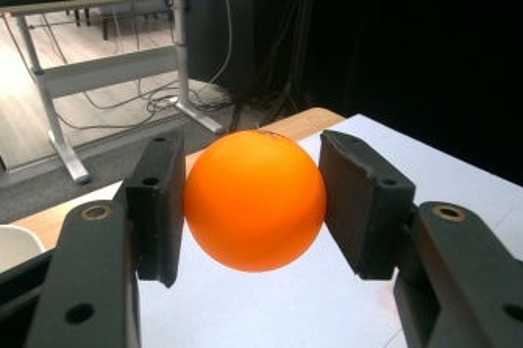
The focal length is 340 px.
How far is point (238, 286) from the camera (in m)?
0.355
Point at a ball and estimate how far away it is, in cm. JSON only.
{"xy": [255, 202], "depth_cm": 9.4}
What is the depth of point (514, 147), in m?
1.065
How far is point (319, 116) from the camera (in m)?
0.726
